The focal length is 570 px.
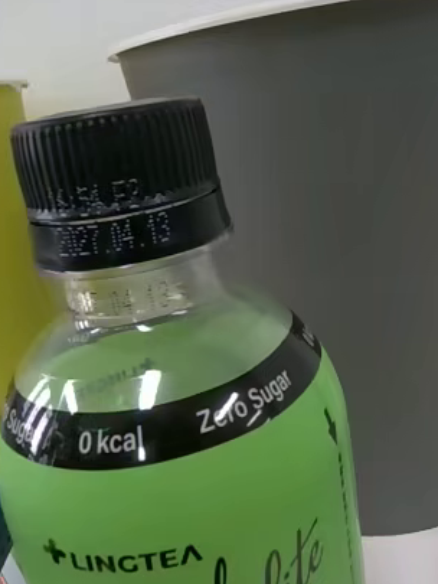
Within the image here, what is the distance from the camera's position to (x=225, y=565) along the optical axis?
79 mm

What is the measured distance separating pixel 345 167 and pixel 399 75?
3.4 centimetres

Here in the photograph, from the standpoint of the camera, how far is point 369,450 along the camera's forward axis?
0.24 meters

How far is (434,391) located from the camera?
229mm

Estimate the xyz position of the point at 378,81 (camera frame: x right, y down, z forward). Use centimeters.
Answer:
(5.0, -6.7, 17.4)

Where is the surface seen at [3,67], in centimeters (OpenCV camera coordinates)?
(-15.1, -15.8, 40.0)

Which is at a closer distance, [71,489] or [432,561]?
[71,489]

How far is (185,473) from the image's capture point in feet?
0.25

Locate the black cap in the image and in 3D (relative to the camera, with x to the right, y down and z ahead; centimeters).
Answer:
(123,169), at (-1.3, -1.6, 7.6)

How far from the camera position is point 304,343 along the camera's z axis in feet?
0.31

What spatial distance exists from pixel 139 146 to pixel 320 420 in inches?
1.89

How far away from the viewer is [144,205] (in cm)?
7.8

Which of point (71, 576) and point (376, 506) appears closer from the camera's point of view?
point (71, 576)

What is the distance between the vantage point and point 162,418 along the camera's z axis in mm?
78

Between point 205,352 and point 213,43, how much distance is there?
134mm

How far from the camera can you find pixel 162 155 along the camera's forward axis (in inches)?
3.03

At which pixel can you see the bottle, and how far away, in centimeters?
(186,509), 7.6 centimeters

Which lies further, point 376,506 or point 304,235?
point 376,506
